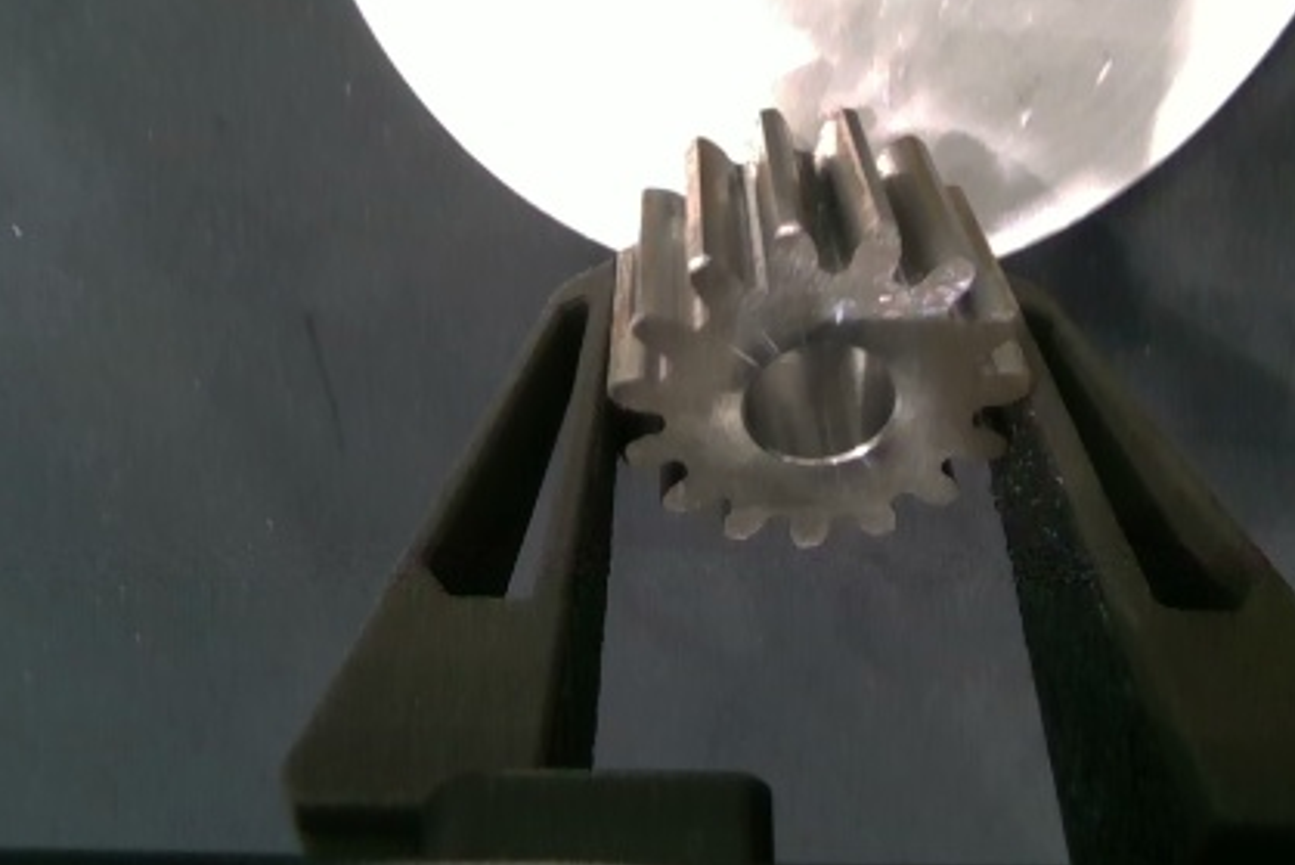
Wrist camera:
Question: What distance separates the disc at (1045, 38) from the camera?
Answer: 5.4 in

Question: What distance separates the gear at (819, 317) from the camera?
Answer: 3.7 in

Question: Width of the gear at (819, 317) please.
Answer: 1.5 in

